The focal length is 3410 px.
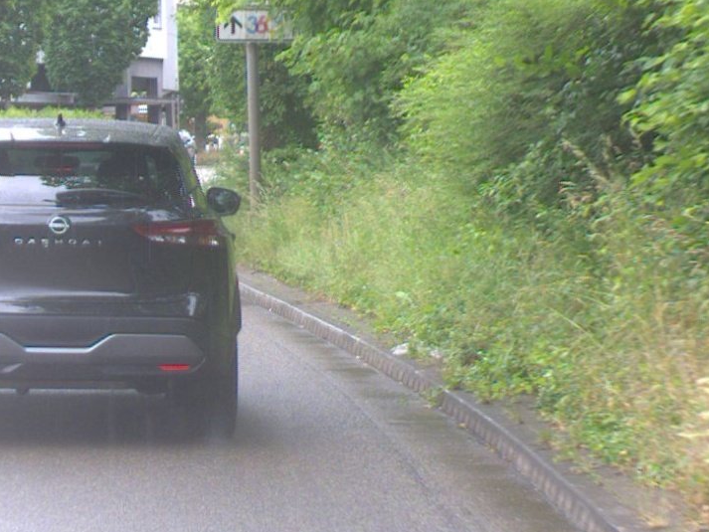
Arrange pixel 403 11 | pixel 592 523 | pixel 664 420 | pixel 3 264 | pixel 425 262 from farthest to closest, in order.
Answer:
pixel 403 11 → pixel 425 262 → pixel 3 264 → pixel 664 420 → pixel 592 523

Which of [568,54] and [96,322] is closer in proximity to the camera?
[96,322]

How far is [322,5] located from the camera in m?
38.9

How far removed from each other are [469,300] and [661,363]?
7.25 meters

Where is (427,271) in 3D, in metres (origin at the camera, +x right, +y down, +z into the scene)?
(0.52, 0.04, 24.52)

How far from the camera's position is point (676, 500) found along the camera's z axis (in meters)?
12.4

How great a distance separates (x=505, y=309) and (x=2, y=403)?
210 inches

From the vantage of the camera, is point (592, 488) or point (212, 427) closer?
point (592, 488)

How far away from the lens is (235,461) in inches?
630

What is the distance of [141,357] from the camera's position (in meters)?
15.9

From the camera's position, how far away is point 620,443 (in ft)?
48.9

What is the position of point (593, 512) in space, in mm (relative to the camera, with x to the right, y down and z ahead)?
(970, 995, 13942)

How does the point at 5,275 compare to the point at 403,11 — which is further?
the point at 403,11

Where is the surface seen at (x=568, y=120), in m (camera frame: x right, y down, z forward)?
(1.32, -0.89, 21.13)

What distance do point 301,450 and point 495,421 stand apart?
1916 mm

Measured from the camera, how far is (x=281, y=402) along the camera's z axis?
769 inches

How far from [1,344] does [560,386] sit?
302 centimetres

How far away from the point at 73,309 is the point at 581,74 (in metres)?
5.87

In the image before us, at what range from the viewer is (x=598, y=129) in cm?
2093

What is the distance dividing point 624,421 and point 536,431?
71 centimetres

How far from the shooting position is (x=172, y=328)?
1591 centimetres

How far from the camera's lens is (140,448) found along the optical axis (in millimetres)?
15964

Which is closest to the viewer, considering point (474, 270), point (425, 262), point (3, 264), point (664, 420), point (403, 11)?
point (664, 420)
